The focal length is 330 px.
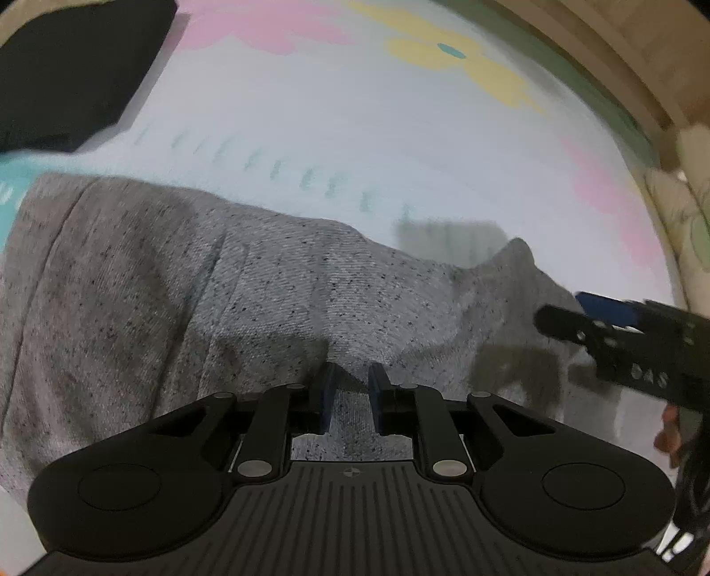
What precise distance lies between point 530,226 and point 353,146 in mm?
170

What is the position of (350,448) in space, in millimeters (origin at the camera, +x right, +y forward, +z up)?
(1, 131, -62)

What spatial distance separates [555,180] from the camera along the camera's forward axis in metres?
0.32

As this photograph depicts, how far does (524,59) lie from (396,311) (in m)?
0.78

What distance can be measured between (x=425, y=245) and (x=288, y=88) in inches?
6.83

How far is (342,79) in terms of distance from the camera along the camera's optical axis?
26.1 centimetres

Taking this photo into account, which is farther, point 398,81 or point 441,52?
point 441,52

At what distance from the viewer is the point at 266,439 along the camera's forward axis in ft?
0.24

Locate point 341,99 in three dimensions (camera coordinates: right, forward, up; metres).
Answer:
(-0.005, 0.247, 0.171)

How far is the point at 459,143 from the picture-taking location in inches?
10.80

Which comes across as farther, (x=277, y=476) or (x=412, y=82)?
(x=412, y=82)

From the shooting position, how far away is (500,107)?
0.35 meters

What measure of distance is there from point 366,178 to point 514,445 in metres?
0.19

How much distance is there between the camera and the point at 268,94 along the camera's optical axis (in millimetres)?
224

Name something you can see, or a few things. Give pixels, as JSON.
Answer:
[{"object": "grey sweatpants", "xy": [187, 284]}]

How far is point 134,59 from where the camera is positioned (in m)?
0.18

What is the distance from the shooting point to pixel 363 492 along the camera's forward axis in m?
0.06

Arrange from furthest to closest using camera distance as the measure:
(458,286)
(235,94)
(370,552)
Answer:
(235,94), (458,286), (370,552)
